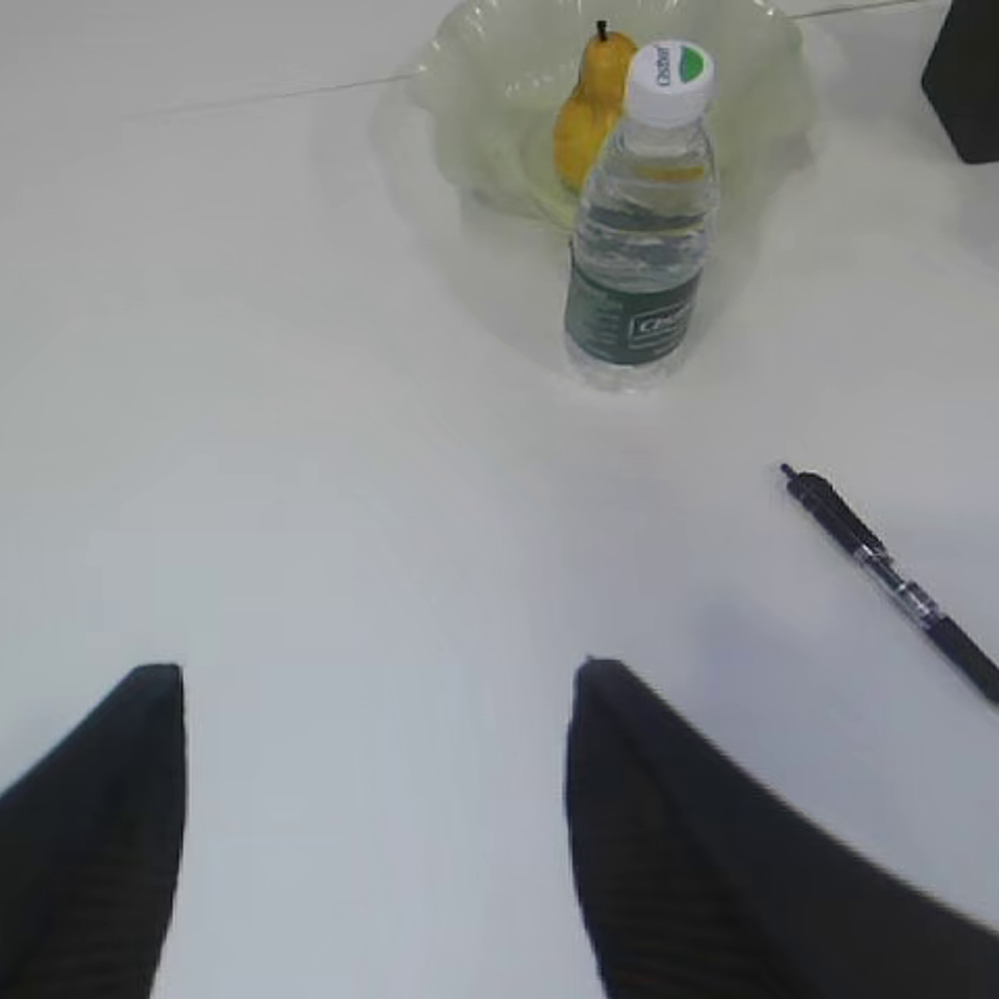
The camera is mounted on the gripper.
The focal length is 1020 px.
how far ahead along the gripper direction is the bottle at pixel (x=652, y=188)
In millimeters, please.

328 mm from the fingertips.

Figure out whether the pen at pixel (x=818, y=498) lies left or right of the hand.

Going by the photo, right.

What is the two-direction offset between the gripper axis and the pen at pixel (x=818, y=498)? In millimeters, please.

Shift 208 mm right and 111 mm down.

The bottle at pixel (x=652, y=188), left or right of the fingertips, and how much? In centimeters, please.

It's 11.6 cm right.

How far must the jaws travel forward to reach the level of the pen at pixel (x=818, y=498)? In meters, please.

0.336 m more.

